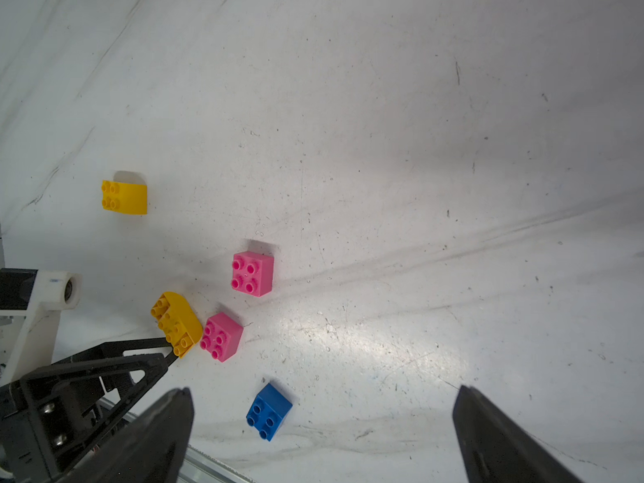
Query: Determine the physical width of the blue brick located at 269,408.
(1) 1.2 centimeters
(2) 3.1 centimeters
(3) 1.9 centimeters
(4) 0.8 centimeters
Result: 2
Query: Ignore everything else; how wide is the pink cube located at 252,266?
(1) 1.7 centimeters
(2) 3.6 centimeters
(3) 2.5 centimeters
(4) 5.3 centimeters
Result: 2
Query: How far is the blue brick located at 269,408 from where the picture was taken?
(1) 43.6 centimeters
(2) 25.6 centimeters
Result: 2
